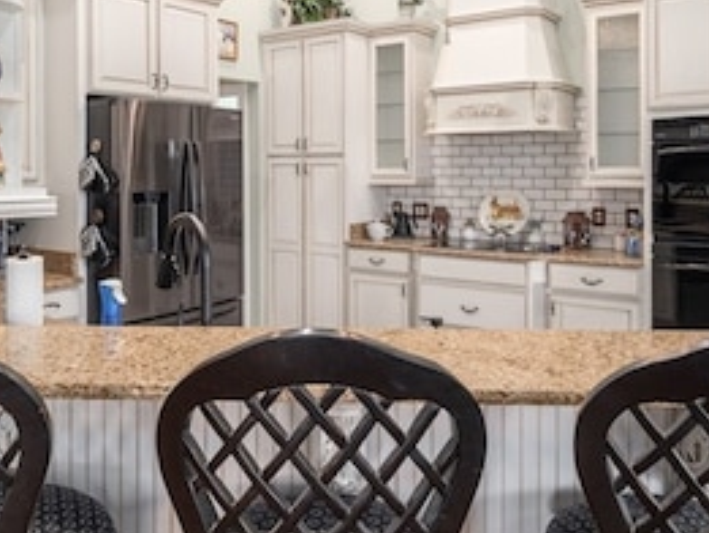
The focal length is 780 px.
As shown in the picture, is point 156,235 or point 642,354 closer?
point 642,354

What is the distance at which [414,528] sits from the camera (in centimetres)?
117

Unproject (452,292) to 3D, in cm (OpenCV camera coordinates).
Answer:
(55, 13, 467)

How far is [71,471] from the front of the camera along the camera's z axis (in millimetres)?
1666

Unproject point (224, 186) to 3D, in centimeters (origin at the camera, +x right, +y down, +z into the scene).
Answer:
(-75, -47, 439)

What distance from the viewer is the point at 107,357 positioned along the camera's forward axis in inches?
62.3

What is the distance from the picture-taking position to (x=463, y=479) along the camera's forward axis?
1.12 meters

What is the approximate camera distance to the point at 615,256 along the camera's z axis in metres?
4.40

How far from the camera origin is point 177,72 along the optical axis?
4.09 meters

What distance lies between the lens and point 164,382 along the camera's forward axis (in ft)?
4.63

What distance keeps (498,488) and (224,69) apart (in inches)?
152

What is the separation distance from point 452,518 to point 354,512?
0.14 m

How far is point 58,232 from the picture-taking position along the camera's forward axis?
11.9 ft

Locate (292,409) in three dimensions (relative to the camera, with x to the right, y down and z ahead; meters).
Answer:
(-0.13, 0.28, 1.62)

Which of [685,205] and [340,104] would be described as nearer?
[685,205]

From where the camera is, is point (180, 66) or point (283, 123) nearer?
point (180, 66)

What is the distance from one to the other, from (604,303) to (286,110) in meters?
2.34

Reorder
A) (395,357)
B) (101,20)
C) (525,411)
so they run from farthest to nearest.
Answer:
1. (101,20)
2. (525,411)
3. (395,357)

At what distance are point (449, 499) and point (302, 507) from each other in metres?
0.20

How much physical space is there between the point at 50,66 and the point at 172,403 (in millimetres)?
2997

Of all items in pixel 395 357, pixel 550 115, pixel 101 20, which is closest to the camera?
pixel 395 357

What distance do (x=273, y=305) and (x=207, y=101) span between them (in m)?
1.63

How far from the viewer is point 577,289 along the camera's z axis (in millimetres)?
4320
